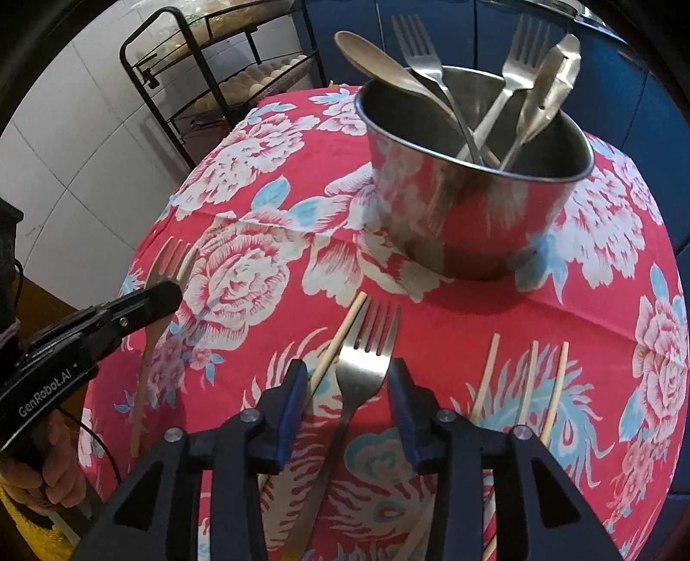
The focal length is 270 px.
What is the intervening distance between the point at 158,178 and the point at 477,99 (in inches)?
27.30

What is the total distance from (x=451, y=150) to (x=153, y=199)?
0.677 metres

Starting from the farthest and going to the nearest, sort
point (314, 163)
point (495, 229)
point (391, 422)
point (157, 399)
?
1. point (314, 163)
2. point (157, 399)
3. point (391, 422)
4. point (495, 229)

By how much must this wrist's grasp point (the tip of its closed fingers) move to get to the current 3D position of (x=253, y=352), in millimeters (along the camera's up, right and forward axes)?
(6, -55, 17)

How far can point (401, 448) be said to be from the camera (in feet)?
0.363

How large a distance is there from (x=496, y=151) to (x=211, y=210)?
0.749 feet

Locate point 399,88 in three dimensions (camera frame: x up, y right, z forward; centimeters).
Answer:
(11.4, 2.9, 10.6)

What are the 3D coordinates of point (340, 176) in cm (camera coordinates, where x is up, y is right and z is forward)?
(9.7, -0.4, 19.1)

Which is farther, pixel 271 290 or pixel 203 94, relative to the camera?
pixel 203 94

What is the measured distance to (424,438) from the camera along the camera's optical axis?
0.073 meters

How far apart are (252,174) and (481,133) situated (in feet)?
0.643

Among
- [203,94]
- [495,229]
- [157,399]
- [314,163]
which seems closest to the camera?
[495,229]

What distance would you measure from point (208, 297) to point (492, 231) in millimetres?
177

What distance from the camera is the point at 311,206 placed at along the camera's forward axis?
18.3cm

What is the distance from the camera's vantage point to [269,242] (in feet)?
0.580

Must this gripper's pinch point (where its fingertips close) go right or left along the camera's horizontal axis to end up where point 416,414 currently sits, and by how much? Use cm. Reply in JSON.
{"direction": "right", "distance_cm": 2.3}

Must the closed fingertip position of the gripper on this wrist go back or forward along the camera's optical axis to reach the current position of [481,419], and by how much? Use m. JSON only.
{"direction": "back", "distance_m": 0.021}

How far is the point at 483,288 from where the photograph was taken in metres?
0.135

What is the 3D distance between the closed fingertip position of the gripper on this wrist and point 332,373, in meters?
0.009

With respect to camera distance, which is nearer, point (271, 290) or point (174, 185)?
point (271, 290)

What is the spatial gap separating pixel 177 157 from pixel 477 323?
754mm

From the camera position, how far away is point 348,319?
0.140 m

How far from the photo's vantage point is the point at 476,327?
127 millimetres

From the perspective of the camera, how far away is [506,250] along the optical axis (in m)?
0.112

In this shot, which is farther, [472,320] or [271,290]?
[271,290]

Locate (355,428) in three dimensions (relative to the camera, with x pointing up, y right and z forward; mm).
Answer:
(-63, 5, 120)

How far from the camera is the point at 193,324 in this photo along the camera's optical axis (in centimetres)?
16.2
